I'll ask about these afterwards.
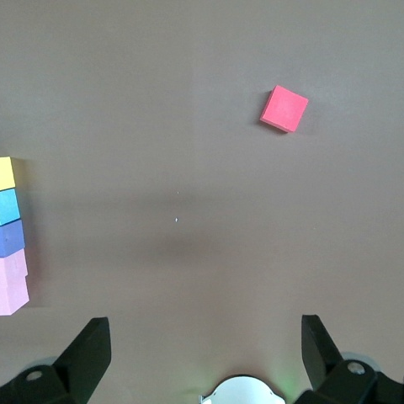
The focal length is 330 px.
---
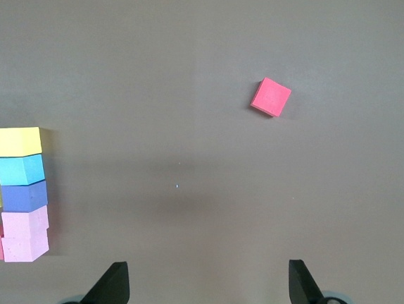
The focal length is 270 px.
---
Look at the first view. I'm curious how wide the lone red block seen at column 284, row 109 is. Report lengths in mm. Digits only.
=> 66
